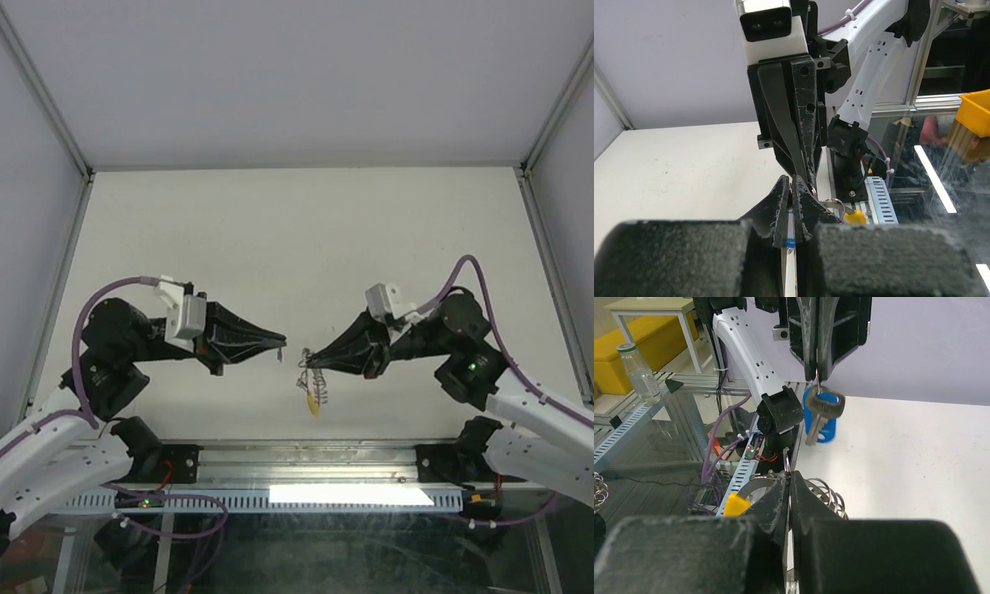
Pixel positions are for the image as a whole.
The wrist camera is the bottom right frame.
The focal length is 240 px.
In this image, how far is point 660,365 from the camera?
8.483 feet

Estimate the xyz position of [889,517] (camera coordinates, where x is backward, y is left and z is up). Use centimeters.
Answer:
(-43.4, -17.5, -12.7)

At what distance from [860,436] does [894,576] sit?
1.920 feet

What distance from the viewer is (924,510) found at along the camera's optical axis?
44.2cm

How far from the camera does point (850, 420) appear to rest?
0.639 meters

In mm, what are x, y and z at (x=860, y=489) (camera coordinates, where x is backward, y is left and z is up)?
(-479, -134, -85)

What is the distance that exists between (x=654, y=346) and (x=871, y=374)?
100.52 inches

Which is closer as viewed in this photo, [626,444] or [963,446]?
[963,446]

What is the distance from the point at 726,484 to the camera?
0.522 meters

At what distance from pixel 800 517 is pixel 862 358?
0.713 metres

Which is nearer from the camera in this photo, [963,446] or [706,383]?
[963,446]

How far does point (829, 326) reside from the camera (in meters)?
0.131

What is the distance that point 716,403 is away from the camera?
815 millimetres

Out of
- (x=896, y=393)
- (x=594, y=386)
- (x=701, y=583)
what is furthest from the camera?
(x=594, y=386)

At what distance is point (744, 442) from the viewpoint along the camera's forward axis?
1.970 feet

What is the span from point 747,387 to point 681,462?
0.304 metres

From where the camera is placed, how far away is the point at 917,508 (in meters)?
0.446
